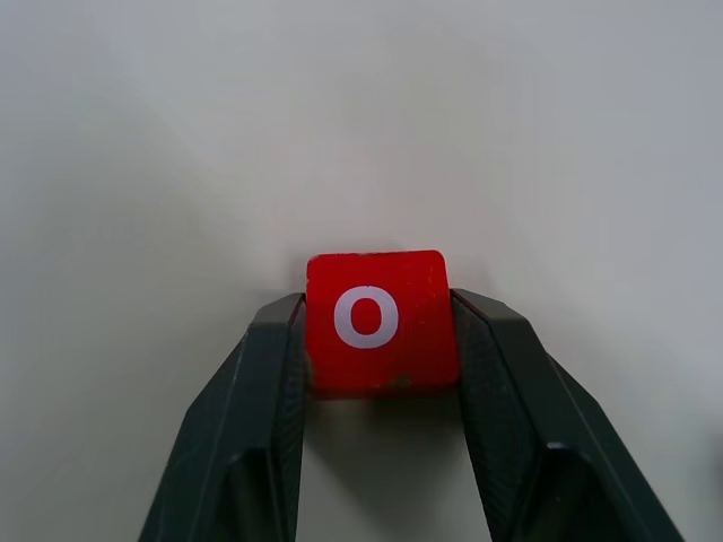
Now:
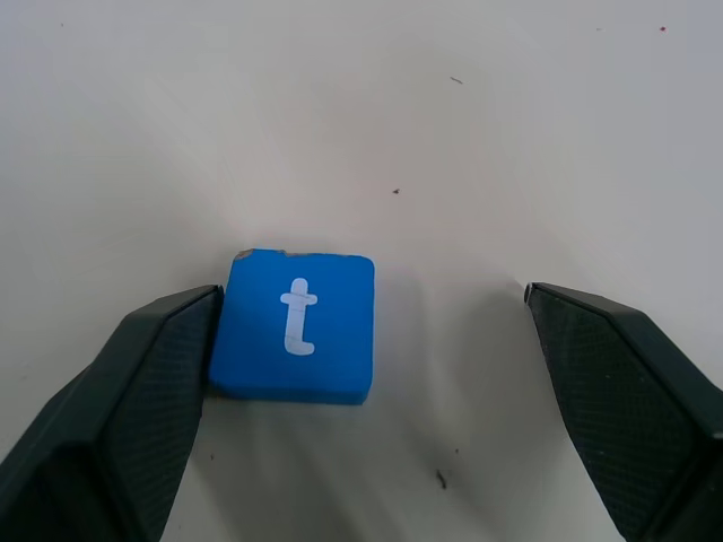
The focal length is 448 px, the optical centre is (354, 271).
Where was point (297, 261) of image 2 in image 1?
moved
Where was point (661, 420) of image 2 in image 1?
on the gripper
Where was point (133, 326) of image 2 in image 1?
on the gripper
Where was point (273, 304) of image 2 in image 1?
moved
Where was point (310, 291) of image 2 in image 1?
moved
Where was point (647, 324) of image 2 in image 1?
on the gripper
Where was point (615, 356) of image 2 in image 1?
on the gripper
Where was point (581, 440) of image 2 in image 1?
on the gripper
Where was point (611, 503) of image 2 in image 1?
on the gripper
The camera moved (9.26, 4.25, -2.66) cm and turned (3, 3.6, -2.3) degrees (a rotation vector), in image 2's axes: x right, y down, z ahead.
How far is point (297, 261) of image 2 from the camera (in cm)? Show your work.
In image 1: it moved, so can't triangulate
Estimated depth ≈ 9.5 cm
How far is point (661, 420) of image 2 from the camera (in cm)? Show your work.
In image 1: it moves with the camera, so can't triangulate
Estimated depth ≈ 6.1 cm
